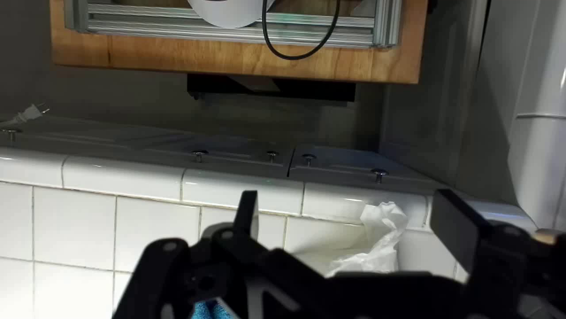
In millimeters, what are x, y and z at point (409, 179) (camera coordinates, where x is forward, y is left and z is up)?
(552, -211, -30)

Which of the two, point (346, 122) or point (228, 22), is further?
point (346, 122)

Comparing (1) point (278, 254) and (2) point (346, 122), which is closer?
(1) point (278, 254)

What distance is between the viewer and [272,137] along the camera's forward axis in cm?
132.8

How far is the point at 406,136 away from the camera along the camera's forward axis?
91.0 centimetres

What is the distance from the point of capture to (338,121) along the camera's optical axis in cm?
129.9

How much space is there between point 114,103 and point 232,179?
3.861 feet

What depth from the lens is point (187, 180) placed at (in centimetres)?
41.4

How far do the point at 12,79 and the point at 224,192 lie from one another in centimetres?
151.2

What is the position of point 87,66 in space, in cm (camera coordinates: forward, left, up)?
(54.8, 33.4, 16.1)

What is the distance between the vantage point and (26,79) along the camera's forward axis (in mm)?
1384

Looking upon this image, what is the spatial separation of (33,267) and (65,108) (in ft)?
3.812

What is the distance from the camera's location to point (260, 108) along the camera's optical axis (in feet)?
4.300

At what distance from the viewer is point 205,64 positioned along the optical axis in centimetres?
53.8

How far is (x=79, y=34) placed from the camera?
0.540 m

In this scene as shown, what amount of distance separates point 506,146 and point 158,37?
1.816 feet
